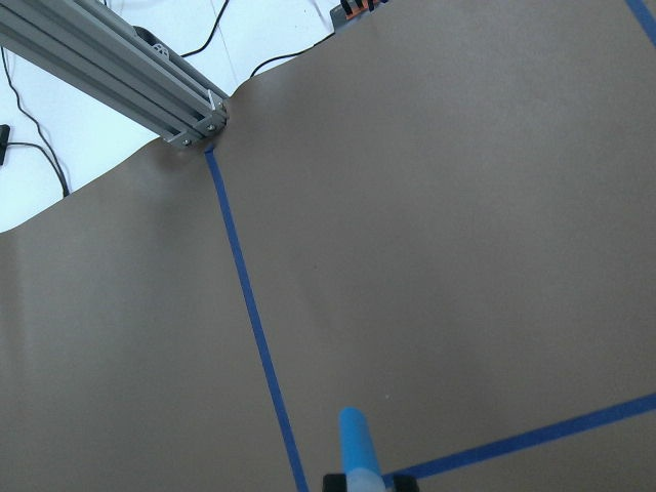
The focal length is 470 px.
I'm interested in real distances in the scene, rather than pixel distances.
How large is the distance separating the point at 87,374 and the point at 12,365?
0.403 feet

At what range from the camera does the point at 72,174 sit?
74.1 centimetres

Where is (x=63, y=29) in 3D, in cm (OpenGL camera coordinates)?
(-20.1, 16.3, -35.6)

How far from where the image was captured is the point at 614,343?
0.339 metres

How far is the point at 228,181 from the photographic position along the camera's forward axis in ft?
1.626

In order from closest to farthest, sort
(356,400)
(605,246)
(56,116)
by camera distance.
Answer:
(605,246)
(356,400)
(56,116)

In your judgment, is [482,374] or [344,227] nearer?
[482,374]

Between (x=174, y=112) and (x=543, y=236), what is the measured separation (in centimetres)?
35.8

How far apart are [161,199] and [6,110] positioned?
0.543m

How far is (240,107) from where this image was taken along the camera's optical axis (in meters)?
0.506

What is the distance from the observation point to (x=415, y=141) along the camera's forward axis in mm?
425

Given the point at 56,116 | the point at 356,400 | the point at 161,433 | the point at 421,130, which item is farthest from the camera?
the point at 56,116

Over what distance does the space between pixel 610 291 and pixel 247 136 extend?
360 millimetres

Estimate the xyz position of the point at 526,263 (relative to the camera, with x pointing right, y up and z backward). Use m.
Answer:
(0.155, -0.015, -0.371)

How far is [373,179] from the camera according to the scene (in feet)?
1.423

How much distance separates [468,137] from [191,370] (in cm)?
34.2

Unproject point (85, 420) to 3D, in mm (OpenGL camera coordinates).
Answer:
(-260, -189, -506)

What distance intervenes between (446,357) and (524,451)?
85mm

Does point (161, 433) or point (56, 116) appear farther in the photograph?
point (56, 116)

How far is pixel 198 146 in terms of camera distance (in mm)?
518

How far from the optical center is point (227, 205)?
49.1 centimetres

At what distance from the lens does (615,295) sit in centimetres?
34.4

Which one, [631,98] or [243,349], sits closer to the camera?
[631,98]
